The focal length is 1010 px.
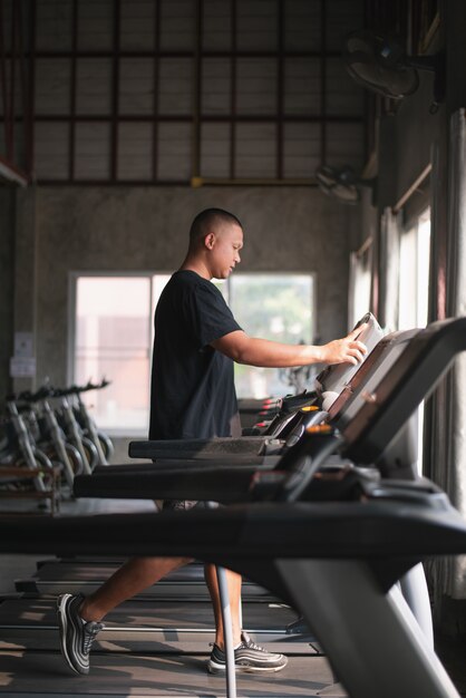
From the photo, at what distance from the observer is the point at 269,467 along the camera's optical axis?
1.76 metres

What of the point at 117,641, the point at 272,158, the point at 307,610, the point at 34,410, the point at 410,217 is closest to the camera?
the point at 307,610

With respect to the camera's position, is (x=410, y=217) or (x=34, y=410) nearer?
(x=410, y=217)

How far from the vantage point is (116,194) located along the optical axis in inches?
465

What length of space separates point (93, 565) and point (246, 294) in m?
7.09

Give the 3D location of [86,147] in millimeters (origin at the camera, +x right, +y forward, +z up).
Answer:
(-1726, 11852, 2369)

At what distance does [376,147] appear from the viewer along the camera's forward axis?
9289mm

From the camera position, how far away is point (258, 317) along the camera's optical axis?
1202cm

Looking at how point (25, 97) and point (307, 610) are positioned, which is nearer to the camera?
point (307, 610)

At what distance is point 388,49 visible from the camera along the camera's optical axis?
16.7ft

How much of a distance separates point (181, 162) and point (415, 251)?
15.4 ft

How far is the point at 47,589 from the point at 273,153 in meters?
8.18

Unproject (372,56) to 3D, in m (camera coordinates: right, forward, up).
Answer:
(0.72, 5.18, 1.51)

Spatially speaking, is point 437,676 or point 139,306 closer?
point 437,676

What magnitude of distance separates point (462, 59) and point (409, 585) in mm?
3390

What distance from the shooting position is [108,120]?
11.9 metres

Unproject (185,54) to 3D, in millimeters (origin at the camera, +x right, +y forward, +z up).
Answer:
(-558, 11852, 3472)

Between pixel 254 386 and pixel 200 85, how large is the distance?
3630 millimetres

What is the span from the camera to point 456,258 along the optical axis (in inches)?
172

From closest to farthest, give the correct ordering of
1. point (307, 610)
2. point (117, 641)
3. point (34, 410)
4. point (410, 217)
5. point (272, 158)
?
point (307, 610) → point (117, 641) → point (410, 217) → point (34, 410) → point (272, 158)

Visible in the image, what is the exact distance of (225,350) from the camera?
2748mm

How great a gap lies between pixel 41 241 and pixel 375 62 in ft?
23.9

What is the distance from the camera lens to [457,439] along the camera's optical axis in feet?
14.0
